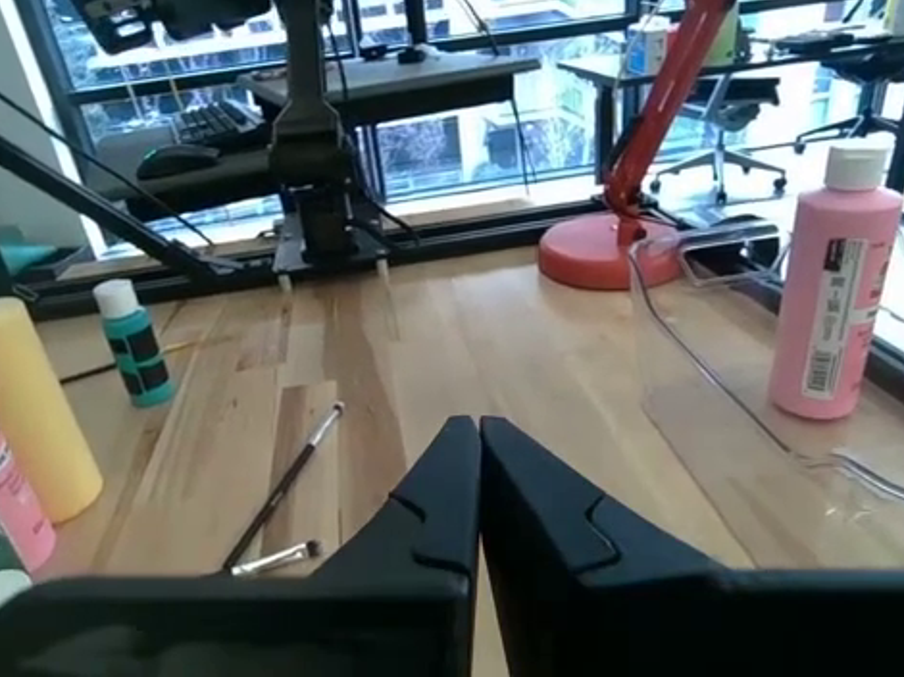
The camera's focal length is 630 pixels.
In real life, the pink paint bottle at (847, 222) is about 16.5 cm long.
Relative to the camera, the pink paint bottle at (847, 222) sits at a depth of 33.0 cm.
